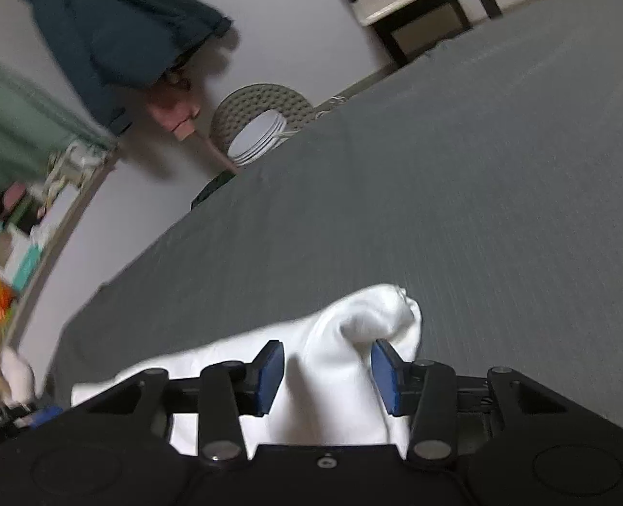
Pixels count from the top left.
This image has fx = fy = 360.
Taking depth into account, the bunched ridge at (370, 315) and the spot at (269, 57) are 145.4 centimetres apart.
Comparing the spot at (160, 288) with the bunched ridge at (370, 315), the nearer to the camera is the bunched ridge at (370, 315).
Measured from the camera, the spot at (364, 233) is 24.2 centimetres away.
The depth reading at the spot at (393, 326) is 15.9 centimetres.
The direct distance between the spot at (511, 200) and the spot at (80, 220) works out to 117.5 centimetres.
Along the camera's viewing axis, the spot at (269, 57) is 132.7 centimetres out.
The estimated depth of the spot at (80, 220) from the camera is 97.9 centimetres.
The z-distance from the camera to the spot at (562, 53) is 20.9 centimetres.
